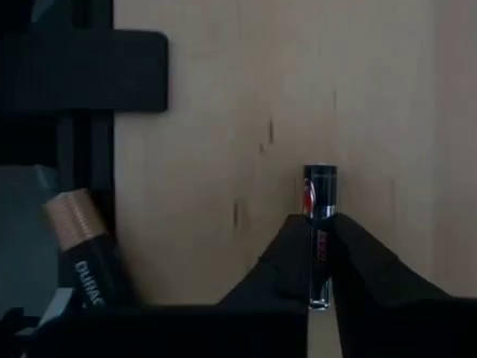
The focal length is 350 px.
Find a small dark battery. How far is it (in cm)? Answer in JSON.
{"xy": [318, 174], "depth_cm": 9.5}
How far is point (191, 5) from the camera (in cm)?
10.1
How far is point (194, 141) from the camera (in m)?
0.101
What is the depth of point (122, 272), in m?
0.099
